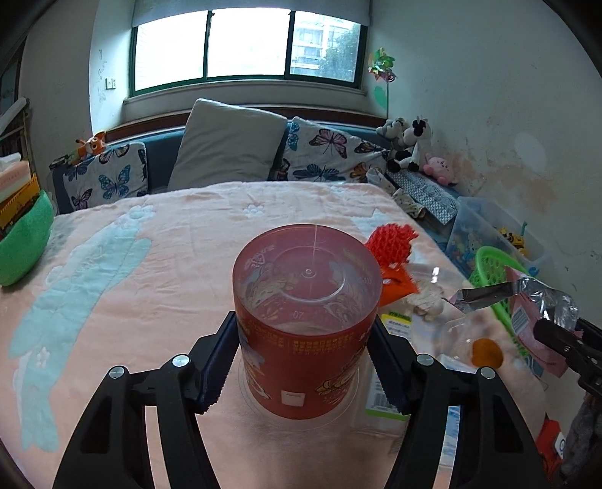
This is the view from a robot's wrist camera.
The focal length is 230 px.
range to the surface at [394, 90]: 1352 mm
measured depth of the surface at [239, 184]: 521 mm
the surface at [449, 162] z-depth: 1094 mm
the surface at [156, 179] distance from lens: 1045 mm
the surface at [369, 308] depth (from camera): 66 mm
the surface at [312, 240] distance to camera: 85 mm
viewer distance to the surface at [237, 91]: 1498 mm
